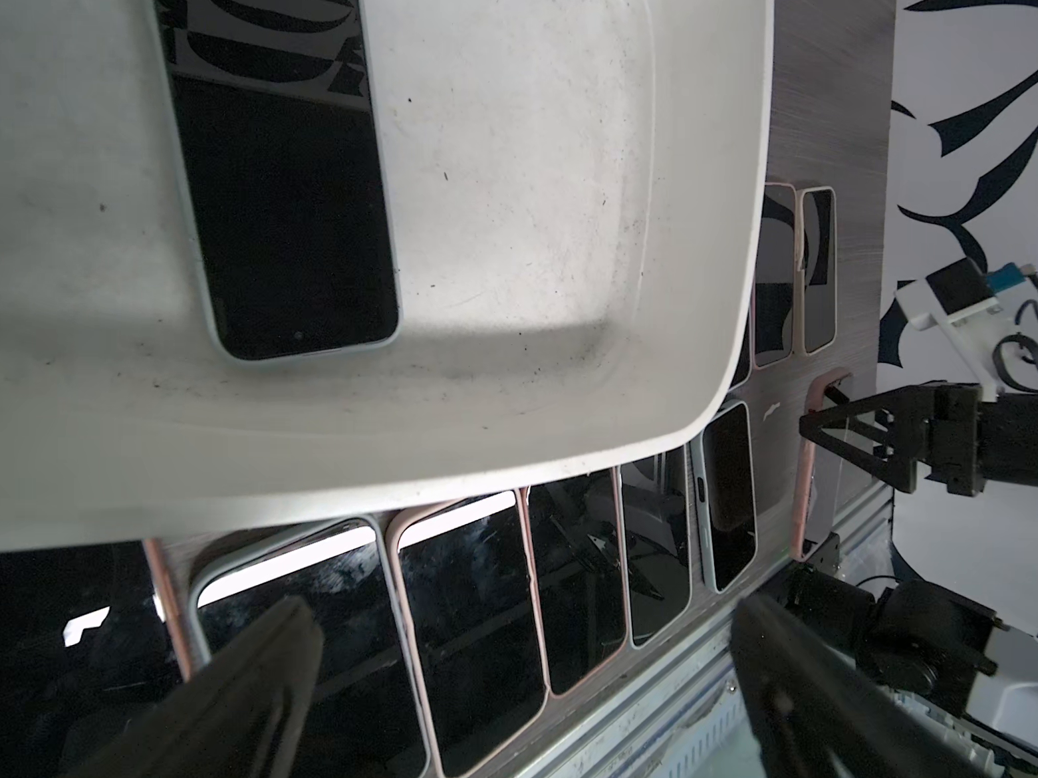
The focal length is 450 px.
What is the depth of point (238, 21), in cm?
16.4
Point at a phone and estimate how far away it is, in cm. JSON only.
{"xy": [266, 62], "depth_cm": 16.9}
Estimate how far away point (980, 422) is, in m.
0.277
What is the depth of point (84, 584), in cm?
15.6
